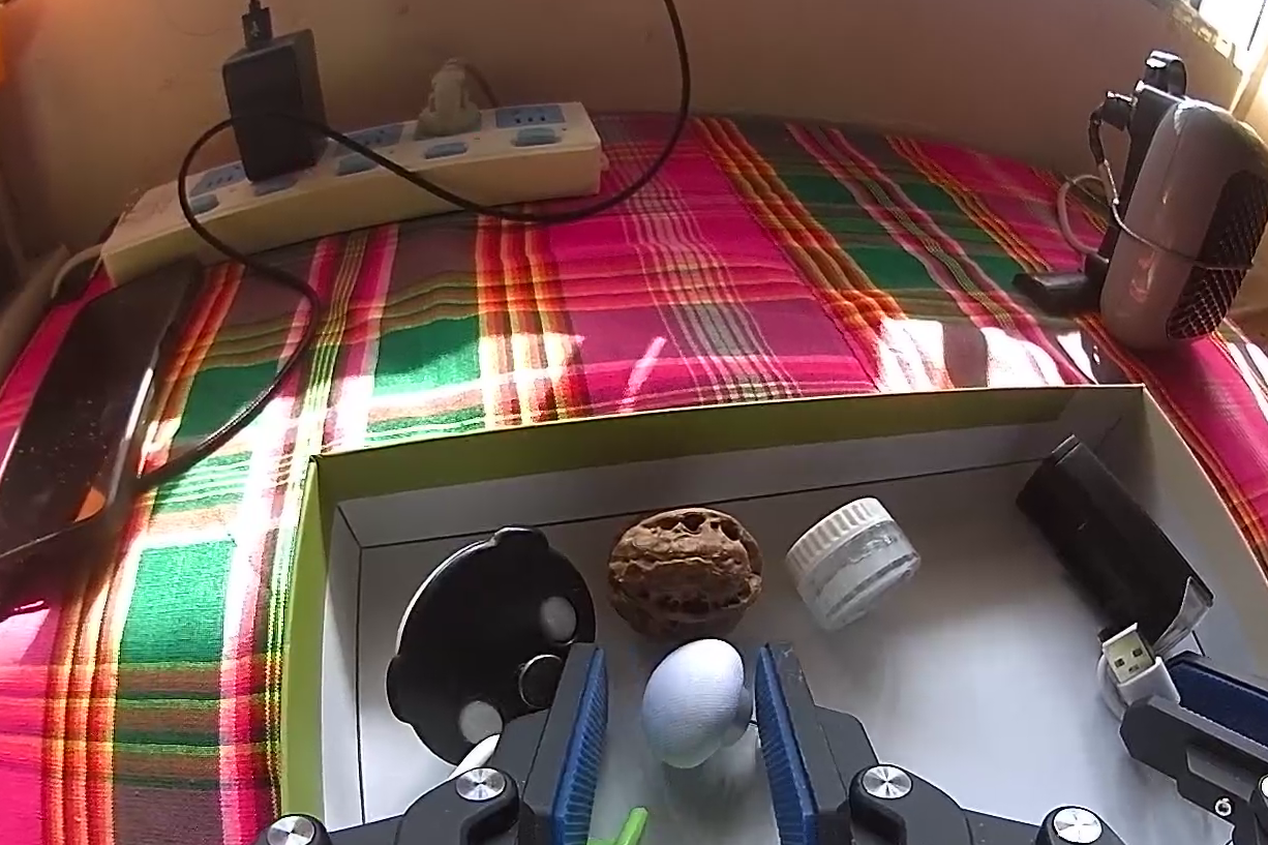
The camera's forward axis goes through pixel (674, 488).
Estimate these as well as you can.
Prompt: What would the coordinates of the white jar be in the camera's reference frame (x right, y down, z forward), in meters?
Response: (0.037, 0.013, 0.131)

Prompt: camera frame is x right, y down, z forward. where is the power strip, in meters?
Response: (-0.128, -0.138, 0.234)

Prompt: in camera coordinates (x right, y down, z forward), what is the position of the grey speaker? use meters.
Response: (0.220, -0.120, 0.190)

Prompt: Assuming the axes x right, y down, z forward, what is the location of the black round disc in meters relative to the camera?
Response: (-0.035, 0.024, 0.109)

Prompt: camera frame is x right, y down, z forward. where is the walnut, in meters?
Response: (0.001, 0.015, 0.124)

